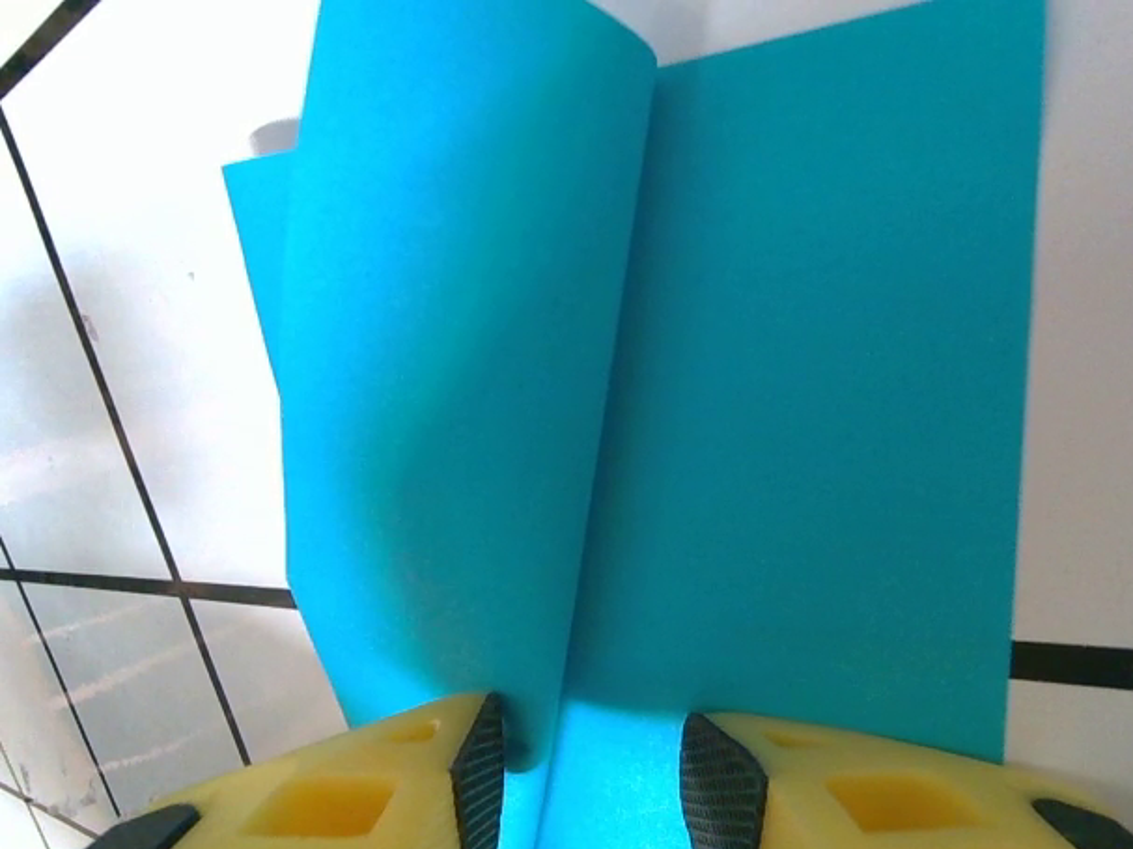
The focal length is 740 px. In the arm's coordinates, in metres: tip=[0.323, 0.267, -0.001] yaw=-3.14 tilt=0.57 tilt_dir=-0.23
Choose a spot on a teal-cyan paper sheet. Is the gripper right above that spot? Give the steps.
Teal-cyan paper sheet: pixel (790, 545)
Spot straight below the gripper: (613, 727)
Offset right in the picture: about 0.022 m
Offset up in the picture: about 0.033 m
Picture right, in the arm's axes = (cos(yaw), sin(yaw)) = (cos(-3.14), sin(-3.14)) = (-1.000, -0.002)
Picture up, in the arm's axes = (-sin(yaw), cos(yaw)) = (0.002, -1.000)
Move = offset right * picture right + offset up * picture up = 0.022 * (-1.000, -0.002) + 0.033 * (0.002, -1.000) = (-0.022, -0.033) m
Target = tip + move = (0.323, 0.267) + (-0.022, -0.033) = (0.301, 0.234) m
Distance to move = sqrt((-0.022)^2 + (-0.033)^2) = 0.040 m
Lined up (within 0.02 m)? 0.040 >= 0.02, so no
